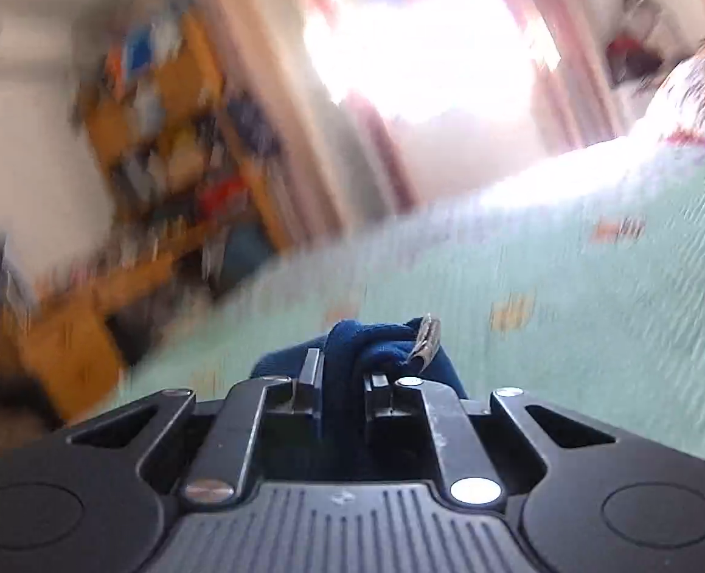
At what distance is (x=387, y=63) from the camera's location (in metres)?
2.363

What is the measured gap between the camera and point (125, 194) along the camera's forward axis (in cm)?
247.7

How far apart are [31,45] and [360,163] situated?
2153 millimetres

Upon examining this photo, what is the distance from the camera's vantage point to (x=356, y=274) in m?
1.080

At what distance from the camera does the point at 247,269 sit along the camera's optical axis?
8.000 feet

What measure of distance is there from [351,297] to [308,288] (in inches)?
9.67

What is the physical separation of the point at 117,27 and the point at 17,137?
1.084 meters

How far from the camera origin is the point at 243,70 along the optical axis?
7.605 feet

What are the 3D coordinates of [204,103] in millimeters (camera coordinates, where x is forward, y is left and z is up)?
(2194, 797, 973)

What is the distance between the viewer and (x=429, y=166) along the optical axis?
2446 millimetres

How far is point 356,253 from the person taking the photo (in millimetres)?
1261

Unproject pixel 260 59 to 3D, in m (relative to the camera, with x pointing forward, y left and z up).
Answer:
(2.277, 0.515, 1.267)

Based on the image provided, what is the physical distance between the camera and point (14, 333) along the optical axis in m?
1.250

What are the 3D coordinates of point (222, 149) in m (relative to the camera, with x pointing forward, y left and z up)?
(2.293, 0.702, 0.732)

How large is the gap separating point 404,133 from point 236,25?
116.9 centimetres

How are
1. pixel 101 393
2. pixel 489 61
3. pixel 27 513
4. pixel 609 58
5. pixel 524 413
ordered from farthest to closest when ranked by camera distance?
pixel 489 61
pixel 609 58
pixel 101 393
pixel 524 413
pixel 27 513

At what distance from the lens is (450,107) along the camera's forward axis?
233.8 centimetres

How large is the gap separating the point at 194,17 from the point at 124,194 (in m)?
1.159

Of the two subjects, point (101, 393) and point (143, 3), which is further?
point (143, 3)

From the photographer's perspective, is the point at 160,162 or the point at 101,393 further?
the point at 160,162

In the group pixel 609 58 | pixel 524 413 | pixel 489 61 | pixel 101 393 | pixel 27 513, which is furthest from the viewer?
pixel 489 61

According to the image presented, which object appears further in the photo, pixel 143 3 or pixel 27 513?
pixel 143 3

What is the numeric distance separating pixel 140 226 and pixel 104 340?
107.3 cm
